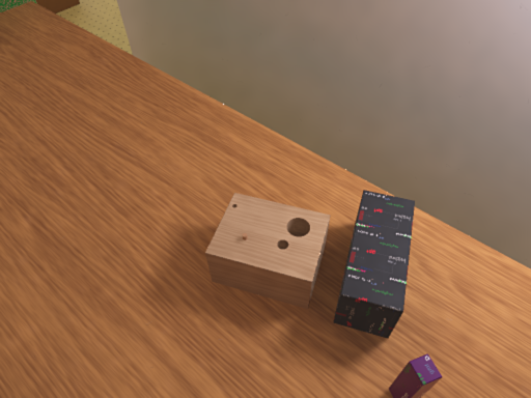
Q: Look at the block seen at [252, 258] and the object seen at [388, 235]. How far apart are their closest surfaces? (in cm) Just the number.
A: 3.6
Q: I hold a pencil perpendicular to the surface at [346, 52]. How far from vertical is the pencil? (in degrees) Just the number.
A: 90
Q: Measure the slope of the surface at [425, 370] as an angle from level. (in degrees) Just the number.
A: 0
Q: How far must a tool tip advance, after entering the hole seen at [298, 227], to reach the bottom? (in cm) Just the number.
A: 3.4
